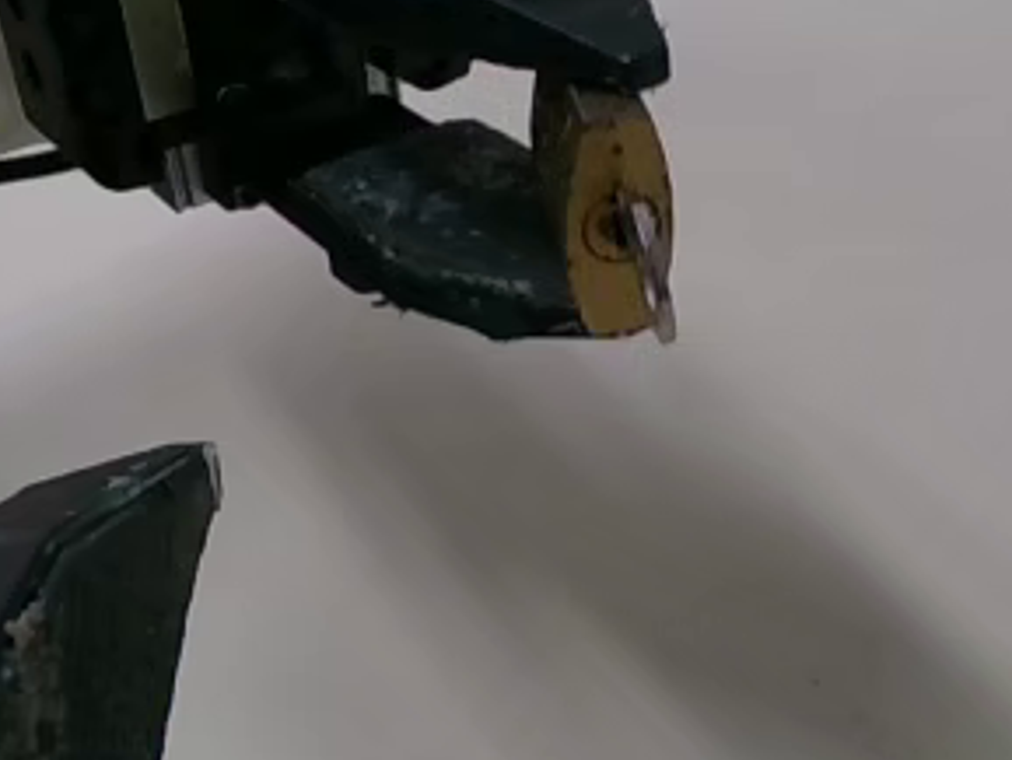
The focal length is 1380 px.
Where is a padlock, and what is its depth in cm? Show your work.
Location: (604, 211)
Opposite edges: (582, 92), (646, 329)
Size in the image = √((646 - 582)² + (329 - 92)²) = 245 px
Actual size ≈ 2.6 cm
Depth = focal length · actual size / size in the image = 1380 · 2.6 / 245 = 14.6 cm
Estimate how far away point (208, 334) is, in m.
0.375
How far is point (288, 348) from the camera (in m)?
0.359
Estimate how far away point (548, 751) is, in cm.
24.3
